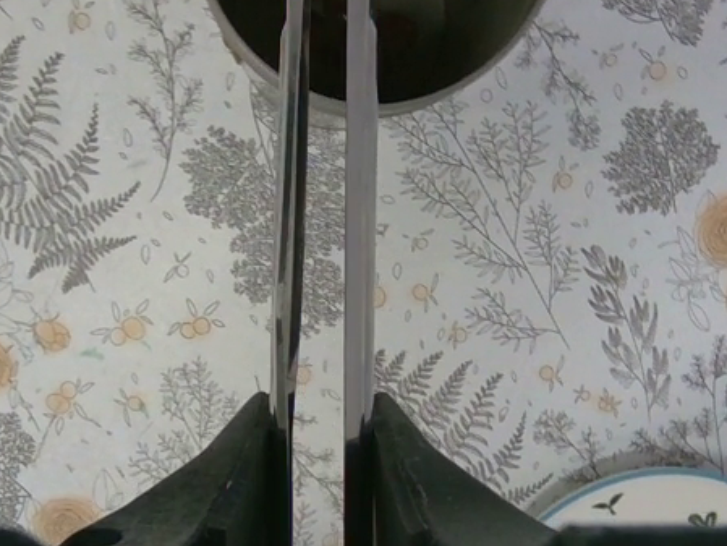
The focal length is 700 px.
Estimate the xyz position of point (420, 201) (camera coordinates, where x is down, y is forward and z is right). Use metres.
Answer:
(-0.037, 0.377, 0.029)

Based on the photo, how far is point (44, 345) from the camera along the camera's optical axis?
14.49 inches

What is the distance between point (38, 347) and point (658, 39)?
1.197 feet

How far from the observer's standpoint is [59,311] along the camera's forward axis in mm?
366

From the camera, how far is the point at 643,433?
41.6cm

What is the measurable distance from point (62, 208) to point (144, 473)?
15.4 centimetres

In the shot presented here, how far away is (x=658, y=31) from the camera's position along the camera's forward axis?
376 millimetres

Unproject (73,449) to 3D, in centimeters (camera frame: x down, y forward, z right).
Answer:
(9.9, 37.9, -16.3)

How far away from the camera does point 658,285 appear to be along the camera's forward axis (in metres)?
0.401

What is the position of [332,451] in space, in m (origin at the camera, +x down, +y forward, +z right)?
(0.103, 0.397, -0.018)

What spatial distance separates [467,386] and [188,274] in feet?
0.549

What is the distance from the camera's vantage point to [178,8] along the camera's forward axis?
0.348m

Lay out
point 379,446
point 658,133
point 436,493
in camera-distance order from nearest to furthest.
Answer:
point 436,493 → point 379,446 → point 658,133

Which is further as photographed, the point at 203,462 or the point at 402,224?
the point at 402,224

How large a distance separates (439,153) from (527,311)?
101mm

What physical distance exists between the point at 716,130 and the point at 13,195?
372 millimetres

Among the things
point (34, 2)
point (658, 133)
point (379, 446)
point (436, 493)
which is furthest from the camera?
point (658, 133)

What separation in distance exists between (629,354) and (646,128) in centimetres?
12.4

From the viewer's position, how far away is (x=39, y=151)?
1.153ft

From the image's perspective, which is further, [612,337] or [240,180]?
[612,337]

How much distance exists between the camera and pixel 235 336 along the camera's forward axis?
1.243ft

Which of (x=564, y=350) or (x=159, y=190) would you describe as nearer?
(x=159, y=190)

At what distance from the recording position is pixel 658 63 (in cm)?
37.9
